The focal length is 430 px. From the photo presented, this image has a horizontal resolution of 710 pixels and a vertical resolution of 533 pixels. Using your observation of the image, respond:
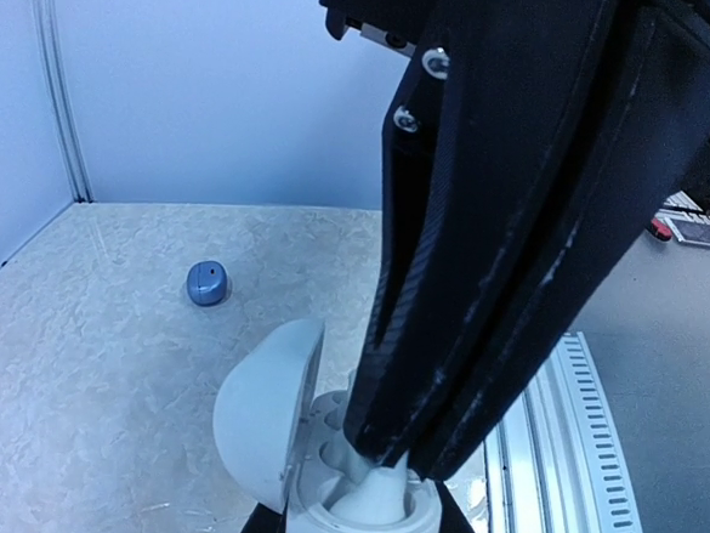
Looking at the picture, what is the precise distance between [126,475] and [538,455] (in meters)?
0.34

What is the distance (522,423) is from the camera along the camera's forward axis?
13.23 inches

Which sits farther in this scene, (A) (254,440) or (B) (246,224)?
(B) (246,224)

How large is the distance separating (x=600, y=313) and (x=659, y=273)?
0.562 ft

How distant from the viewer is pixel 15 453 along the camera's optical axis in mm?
283

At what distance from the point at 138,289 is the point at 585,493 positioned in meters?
0.53

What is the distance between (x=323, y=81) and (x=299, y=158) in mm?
138

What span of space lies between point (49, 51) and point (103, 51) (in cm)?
12.6

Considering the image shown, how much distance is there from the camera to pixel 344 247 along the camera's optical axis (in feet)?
1.87

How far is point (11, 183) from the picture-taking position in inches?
22.60

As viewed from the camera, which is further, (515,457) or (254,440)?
(515,457)

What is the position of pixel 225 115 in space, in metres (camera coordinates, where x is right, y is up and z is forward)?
(-0.217, 0.254, 0.669)

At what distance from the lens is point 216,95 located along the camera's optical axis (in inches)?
25.58

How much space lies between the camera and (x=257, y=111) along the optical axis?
25.98 inches

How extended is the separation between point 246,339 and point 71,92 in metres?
0.64

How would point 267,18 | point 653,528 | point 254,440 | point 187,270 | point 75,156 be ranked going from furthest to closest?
point 75,156
point 267,18
point 187,270
point 653,528
point 254,440

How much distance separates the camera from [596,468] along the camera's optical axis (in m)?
0.29

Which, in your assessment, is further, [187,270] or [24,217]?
[24,217]

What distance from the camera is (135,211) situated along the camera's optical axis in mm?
664

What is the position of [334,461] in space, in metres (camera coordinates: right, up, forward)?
(-0.003, -0.033, 0.067)

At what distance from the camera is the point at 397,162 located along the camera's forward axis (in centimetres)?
8.9

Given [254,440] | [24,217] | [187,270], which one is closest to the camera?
[254,440]

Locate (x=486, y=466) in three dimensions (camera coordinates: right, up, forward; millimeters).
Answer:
(105, -159, 305)
